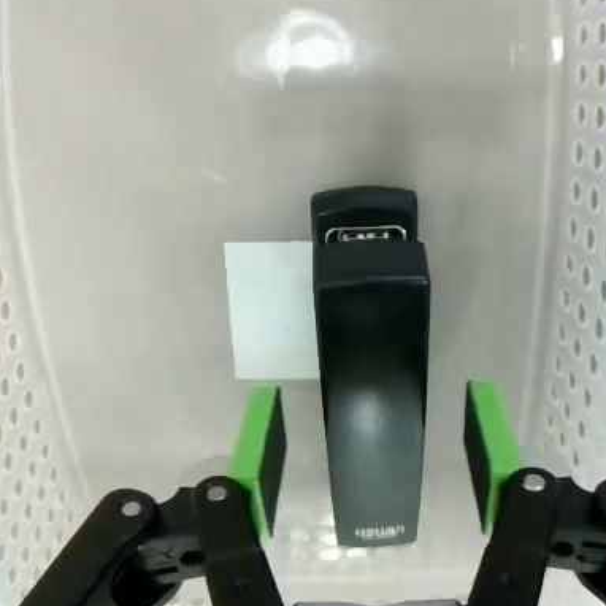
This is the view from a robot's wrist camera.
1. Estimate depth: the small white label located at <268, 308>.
About 190 millimeters
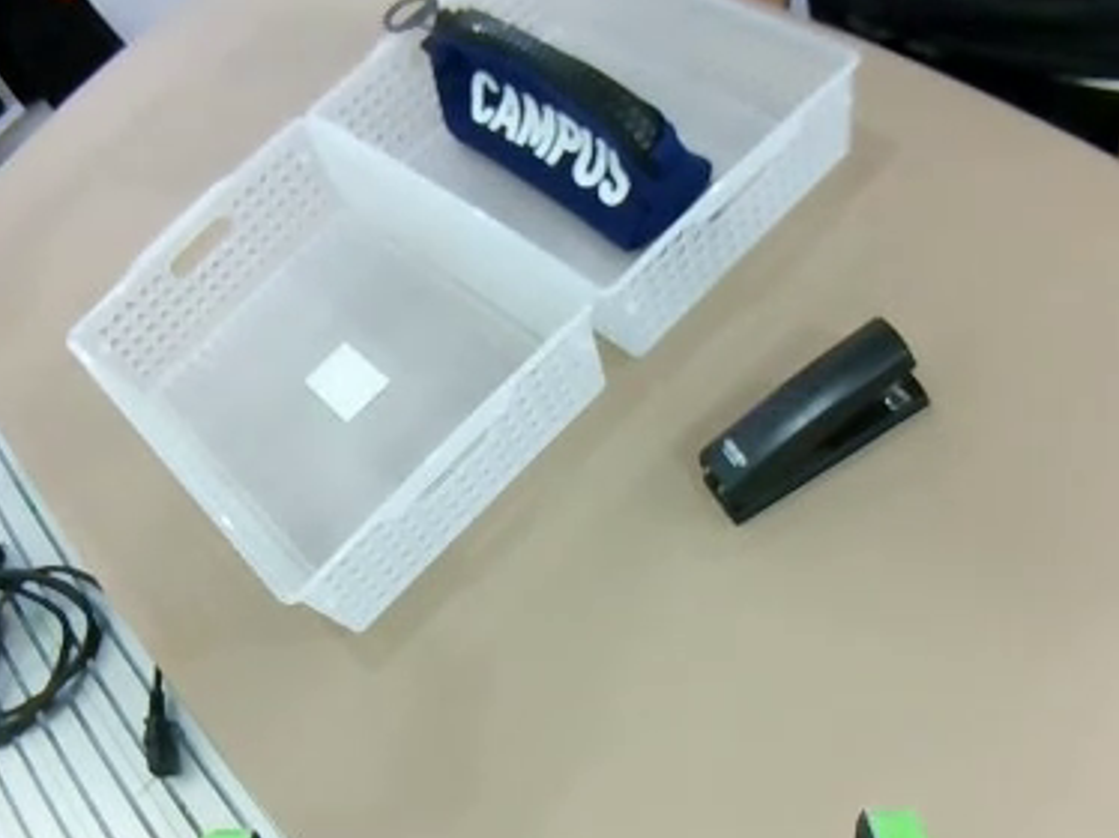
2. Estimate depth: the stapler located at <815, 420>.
About 497 millimeters
